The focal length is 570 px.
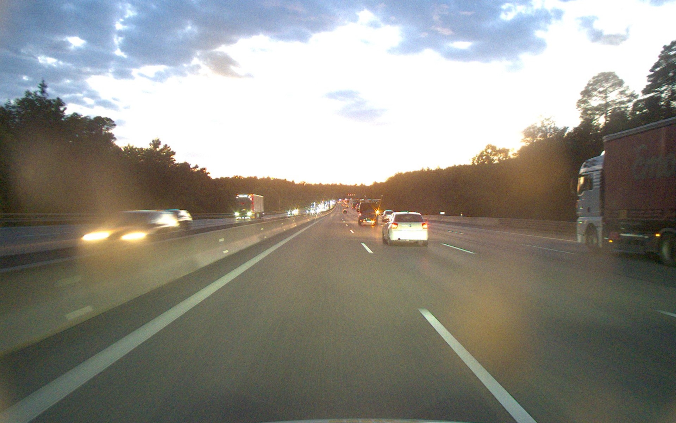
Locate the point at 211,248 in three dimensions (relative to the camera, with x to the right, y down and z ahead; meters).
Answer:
(-3.78, 1.09, 16.19)

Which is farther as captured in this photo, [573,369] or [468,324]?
[468,324]

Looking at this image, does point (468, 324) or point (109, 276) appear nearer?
point (468, 324)

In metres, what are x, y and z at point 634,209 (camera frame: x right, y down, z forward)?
(9.29, 0.03, 18.13)

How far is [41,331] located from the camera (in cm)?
648

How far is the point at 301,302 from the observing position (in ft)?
30.8

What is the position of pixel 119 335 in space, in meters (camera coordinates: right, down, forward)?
(-2.70, 1.46, 6.83)

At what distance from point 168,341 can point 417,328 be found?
309 cm

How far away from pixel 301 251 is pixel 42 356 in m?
14.7

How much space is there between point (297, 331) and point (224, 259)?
10.4m

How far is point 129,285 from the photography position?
9.61 m

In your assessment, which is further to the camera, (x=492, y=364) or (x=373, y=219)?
(x=373, y=219)

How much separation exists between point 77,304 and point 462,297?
623 cm

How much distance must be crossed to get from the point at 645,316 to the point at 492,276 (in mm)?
4981

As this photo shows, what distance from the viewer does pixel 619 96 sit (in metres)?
76.4

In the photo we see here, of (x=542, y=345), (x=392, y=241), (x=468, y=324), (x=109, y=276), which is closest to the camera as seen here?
(x=542, y=345)

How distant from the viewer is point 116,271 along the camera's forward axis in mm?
9143

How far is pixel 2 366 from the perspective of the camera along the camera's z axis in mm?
5470

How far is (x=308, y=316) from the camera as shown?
8.15m

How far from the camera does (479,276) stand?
1338 cm

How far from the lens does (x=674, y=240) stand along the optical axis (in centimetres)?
1628

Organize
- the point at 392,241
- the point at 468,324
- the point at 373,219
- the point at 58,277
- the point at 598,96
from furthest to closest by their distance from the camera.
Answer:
1. the point at 598,96
2. the point at 373,219
3. the point at 392,241
4. the point at 468,324
5. the point at 58,277

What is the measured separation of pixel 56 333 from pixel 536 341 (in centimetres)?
573
